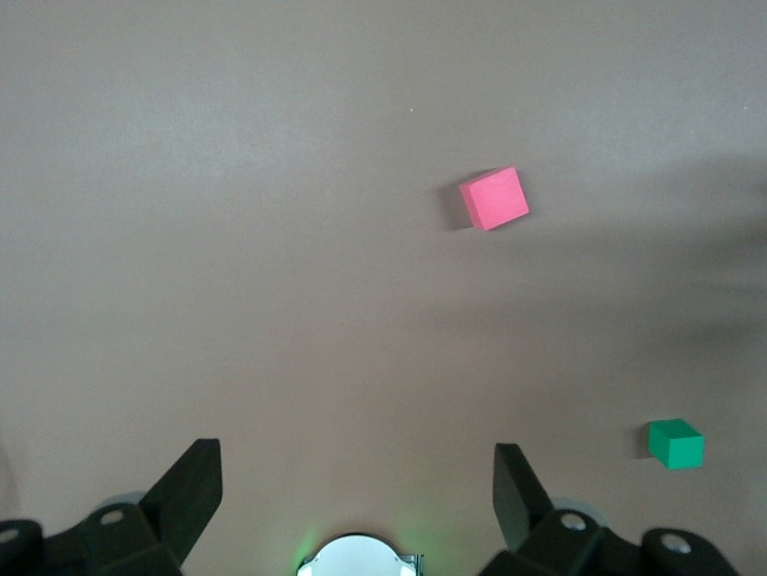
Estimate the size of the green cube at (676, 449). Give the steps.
Actual span ≈ 7.2 cm
Endpoints: (676, 419), (676, 468)
Apparent span = 468 − 419 = 49 px
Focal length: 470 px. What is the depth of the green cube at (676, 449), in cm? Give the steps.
Distance = focal length × actual span ÷ apparent span = 470 × 7.2 ÷ 49 = 69.1 cm
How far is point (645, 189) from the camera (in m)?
0.619
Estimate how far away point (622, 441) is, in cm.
70.7
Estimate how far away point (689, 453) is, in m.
0.656
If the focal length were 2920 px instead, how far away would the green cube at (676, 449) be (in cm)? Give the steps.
Distance = focal length × actual span ÷ apparent span = 2920 × 7.2 ÷ 49 = 429.1 cm
